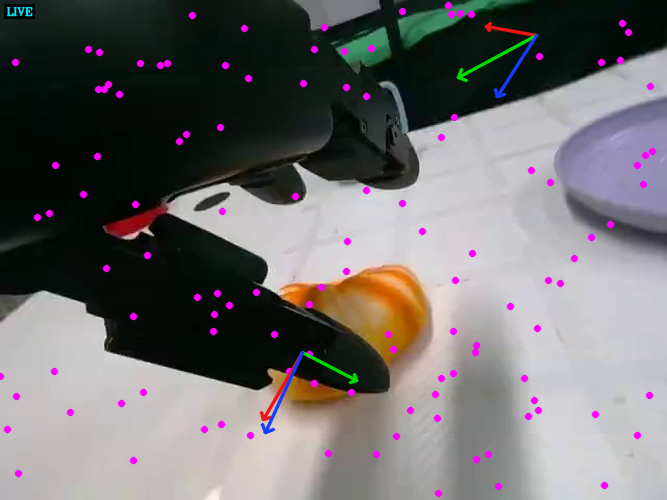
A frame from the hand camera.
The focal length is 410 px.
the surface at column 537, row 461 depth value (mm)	163
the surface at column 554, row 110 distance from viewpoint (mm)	494
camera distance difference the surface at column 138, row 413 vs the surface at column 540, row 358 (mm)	61
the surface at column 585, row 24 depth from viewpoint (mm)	699
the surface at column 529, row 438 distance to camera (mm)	172
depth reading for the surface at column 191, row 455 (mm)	222
